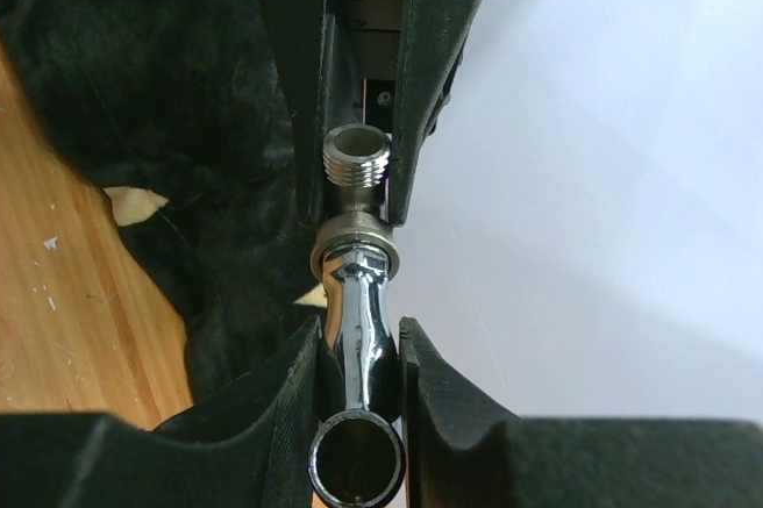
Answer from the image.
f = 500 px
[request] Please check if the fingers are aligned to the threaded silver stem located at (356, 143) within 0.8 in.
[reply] No.
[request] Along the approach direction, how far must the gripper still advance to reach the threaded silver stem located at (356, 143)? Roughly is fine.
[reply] 4 cm.
